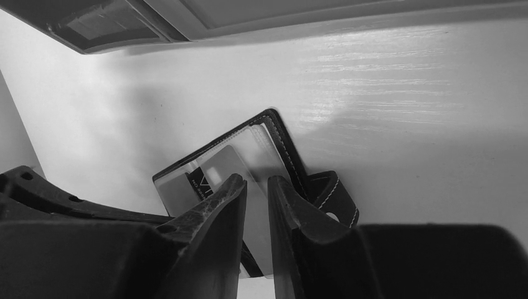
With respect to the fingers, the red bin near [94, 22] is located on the left.
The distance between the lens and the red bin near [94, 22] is 15 cm.
